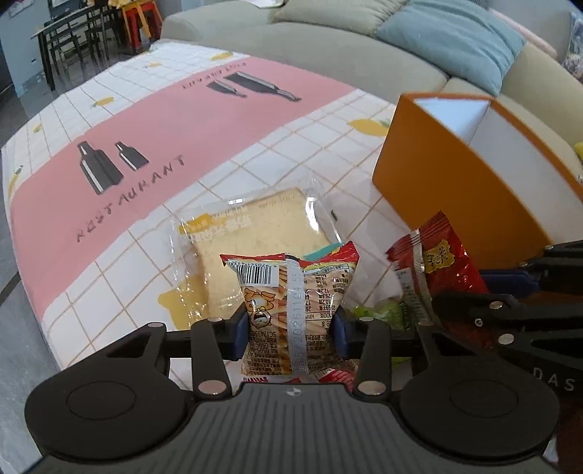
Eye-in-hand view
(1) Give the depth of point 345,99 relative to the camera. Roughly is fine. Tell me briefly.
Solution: I'd estimate 41 cm.
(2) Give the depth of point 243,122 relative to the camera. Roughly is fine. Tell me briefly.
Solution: I'd estimate 35 cm.
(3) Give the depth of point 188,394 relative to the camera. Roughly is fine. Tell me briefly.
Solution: I'd estimate 6 cm.
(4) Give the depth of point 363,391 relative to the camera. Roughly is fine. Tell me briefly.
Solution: I'd estimate 6 cm.
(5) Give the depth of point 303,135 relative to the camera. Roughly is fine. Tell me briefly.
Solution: I'd estimate 34 cm.
